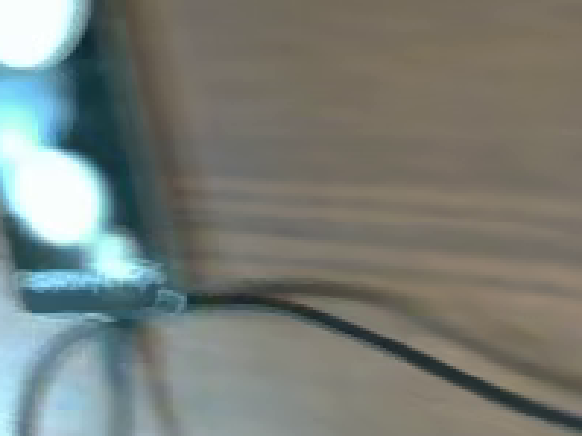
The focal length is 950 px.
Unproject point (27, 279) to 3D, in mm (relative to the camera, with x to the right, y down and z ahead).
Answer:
(-97, 22, 347)

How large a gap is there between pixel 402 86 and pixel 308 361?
97 mm

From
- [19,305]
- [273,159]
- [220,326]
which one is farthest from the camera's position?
[19,305]

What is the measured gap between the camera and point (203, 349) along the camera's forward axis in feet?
1.09

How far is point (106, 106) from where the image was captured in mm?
309

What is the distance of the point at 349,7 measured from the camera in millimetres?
271

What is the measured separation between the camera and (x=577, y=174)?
0.848ft

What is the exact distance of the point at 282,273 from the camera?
1.014 feet

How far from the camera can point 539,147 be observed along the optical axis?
0.26 metres

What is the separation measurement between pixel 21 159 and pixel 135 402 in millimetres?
98

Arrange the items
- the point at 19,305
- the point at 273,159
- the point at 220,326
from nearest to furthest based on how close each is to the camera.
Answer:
1. the point at 273,159
2. the point at 220,326
3. the point at 19,305

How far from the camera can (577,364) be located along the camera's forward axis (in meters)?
0.28

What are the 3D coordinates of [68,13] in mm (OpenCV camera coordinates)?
(-74, -67, 304)

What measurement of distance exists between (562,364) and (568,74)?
82 millimetres

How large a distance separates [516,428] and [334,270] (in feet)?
0.22

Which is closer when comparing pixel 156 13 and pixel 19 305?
pixel 156 13

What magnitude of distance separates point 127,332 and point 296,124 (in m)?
0.11

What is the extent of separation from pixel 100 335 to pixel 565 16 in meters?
0.20

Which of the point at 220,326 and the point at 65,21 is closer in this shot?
the point at 65,21

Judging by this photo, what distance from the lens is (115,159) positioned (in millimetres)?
313

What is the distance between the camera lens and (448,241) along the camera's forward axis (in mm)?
280

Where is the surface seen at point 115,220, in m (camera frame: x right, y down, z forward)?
(-0.060, 0.001, 0.320)
